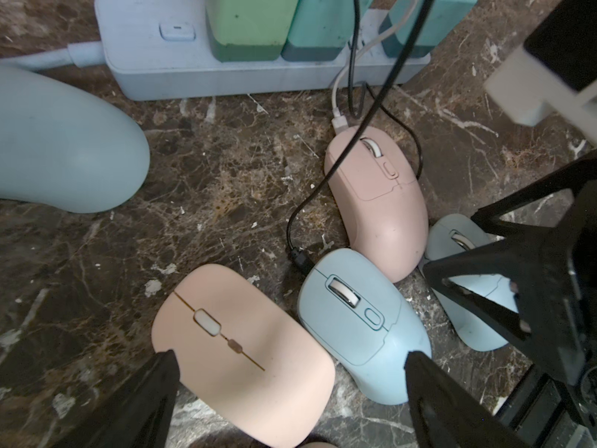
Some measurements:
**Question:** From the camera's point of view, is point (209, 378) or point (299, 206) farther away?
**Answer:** point (299, 206)

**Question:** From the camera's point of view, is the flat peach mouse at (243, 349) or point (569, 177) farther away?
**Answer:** point (569, 177)

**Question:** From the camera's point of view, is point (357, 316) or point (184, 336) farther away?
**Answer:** point (357, 316)

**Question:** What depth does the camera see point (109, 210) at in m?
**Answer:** approx. 0.137 meters

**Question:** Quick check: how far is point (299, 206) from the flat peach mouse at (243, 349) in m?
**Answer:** approx. 0.089 meters

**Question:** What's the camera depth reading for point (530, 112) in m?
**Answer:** approx. 0.119 meters

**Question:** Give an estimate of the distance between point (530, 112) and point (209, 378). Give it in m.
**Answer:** approx. 0.192 meters

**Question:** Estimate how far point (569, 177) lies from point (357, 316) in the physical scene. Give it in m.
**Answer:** approx. 0.157 meters

